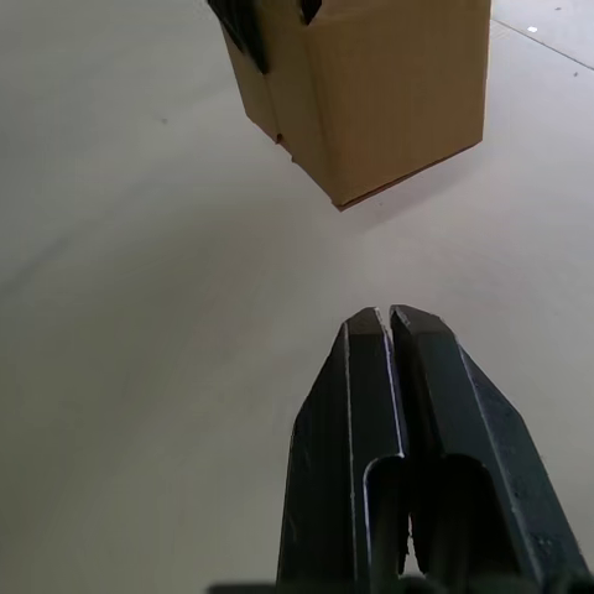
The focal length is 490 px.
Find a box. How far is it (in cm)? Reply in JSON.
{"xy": [369, 87], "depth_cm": 19.3}
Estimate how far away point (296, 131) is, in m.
0.223
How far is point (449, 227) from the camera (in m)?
0.218
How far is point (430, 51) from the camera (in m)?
0.197
